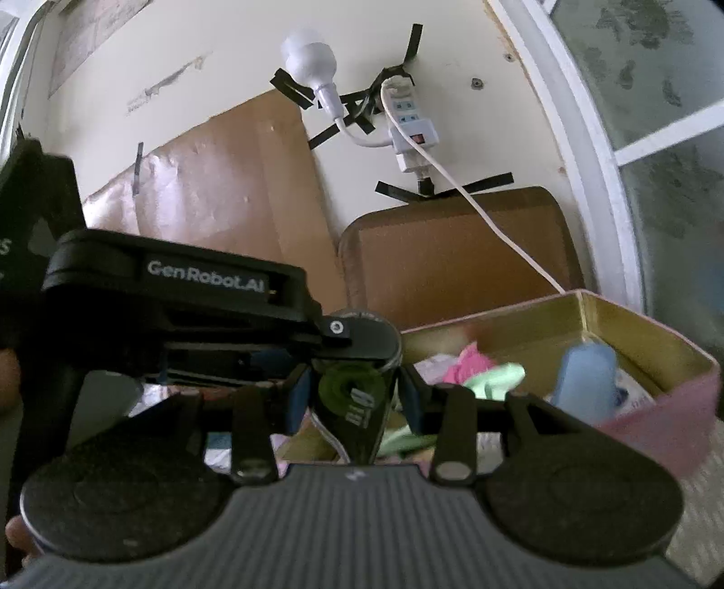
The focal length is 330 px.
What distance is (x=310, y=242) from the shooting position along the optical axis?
53.2 centimetres

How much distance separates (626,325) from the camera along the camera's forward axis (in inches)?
9.67

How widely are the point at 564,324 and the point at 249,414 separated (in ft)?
1.39

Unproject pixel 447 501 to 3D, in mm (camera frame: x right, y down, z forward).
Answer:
(16, 36, 47)

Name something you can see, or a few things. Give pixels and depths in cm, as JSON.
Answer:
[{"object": "pale green cloth", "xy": [493, 378], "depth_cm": 24.6}]

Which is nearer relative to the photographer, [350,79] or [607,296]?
[607,296]

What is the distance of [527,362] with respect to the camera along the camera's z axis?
0.38m

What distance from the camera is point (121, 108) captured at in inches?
23.09

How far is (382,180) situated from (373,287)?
17.0 cm

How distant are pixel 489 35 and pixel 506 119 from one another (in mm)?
184

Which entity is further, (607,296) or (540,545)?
(607,296)

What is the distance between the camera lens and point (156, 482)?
1.79 inches

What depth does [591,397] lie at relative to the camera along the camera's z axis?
0.18 metres

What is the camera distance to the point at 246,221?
55.0cm

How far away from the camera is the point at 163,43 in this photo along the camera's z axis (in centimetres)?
55.1

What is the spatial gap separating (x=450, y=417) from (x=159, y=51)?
3.034 feet

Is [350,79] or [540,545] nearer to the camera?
[540,545]

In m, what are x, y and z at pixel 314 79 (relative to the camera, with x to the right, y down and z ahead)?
(-0.059, -0.307, 0.421)
